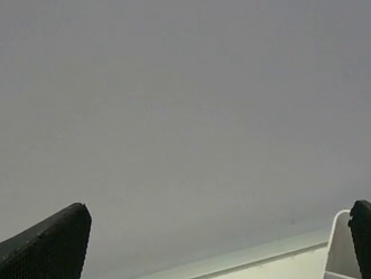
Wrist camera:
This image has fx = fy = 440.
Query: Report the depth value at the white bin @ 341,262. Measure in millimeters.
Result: 364 millimeters
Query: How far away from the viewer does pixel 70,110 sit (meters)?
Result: 0.382 meters
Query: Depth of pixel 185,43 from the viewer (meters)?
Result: 0.363 meters
